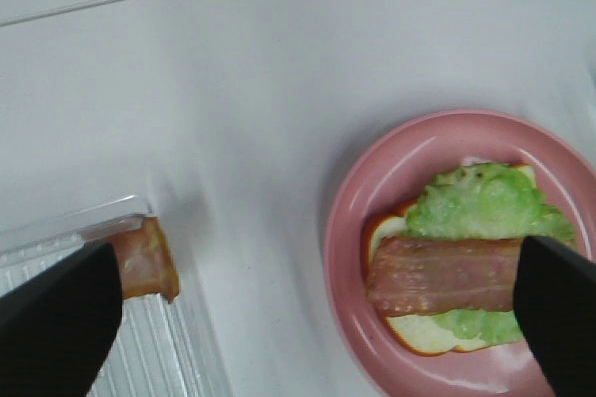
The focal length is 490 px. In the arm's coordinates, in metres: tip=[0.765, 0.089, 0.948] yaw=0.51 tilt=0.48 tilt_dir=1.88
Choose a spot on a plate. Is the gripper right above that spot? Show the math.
Plate: pixel (501, 376)
Going straight down, the gripper lands at: (278, 223)
Error right in the picture: about 0.151 m
Error up in the picture: about -0.099 m
Picture right, in the arm's axes = (cos(yaw), sin(yaw)) = (cos(0.51), sin(0.51)) = (0.873, 0.488)
Picture up, in the arm's axes = (-sin(yaw), cos(yaw)) = (-0.488, 0.873)
Move = error right * picture right + error up * picture up = 0.151 * (0.873, 0.488) + (-0.099) * (-0.488, 0.873) = (0.180, -0.013) m
Target = tip + move = (0.765, 0.089) + (0.180, -0.013) = (0.945, 0.076) m
Length of the move = sqrt(0.180^2 + (-0.013)^2) = 0.180 m
Lined up (within 0.02 m)? 0.180 >= 0.02, so no
